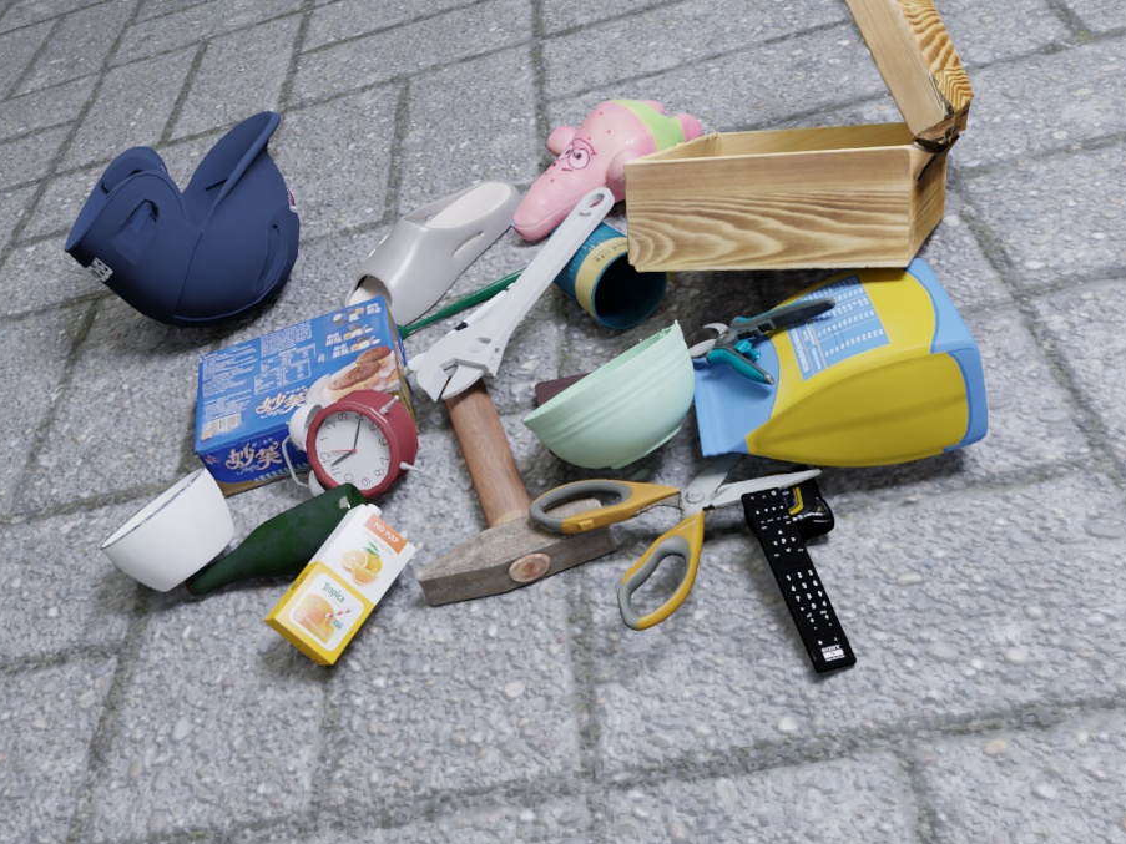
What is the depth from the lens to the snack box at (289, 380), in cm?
113.3
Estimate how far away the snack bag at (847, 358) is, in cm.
90.3
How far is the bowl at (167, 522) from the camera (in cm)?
101.4
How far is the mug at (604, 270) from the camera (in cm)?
113.3
